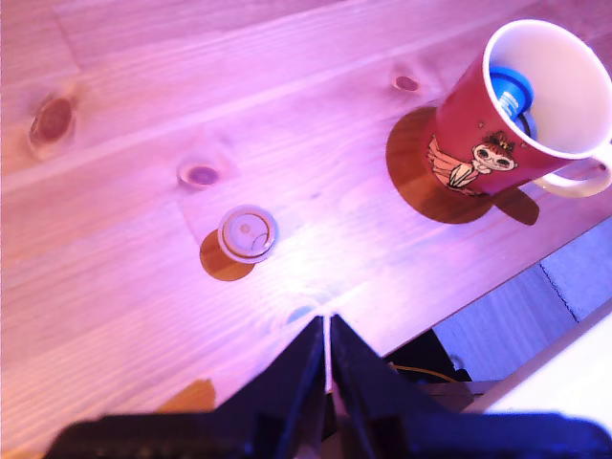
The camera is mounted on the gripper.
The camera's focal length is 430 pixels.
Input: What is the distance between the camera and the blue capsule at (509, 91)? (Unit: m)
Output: 0.249 m
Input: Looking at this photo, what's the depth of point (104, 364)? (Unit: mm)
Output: 218 mm
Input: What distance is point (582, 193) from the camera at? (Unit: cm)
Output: 26.4 cm
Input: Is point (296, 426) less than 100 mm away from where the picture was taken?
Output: Yep
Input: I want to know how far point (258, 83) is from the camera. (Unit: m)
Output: 0.279 m
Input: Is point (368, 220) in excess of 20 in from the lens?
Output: Nope
